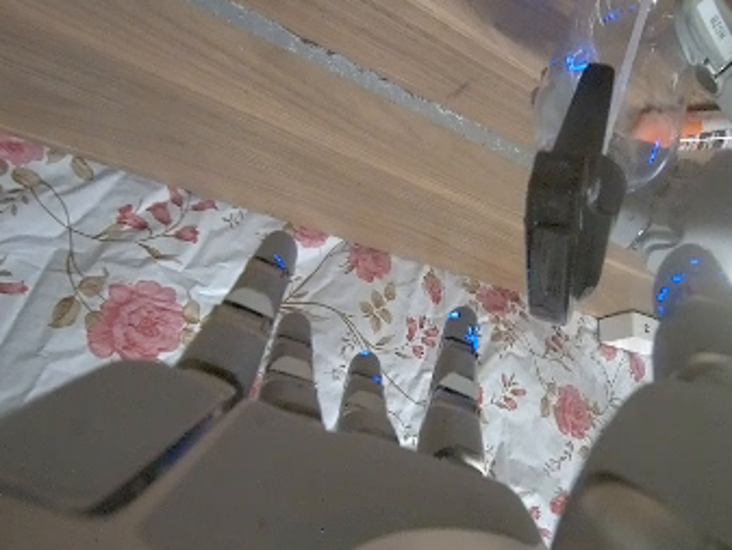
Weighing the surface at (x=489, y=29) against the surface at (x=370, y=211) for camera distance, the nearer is the surface at (x=489, y=29).
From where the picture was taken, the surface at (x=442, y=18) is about 322 millimeters away.
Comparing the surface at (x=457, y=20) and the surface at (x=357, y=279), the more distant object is the surface at (x=357, y=279).
